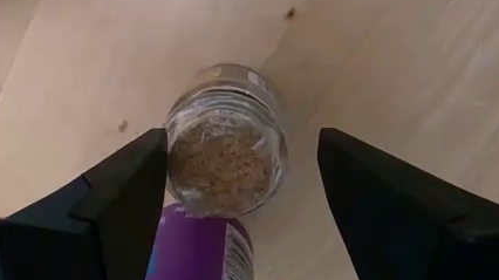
[INFO] shift to point the gripper at the purple-labelled jar at (197, 251): 1.3 centimeters left, 3.8 centimeters down
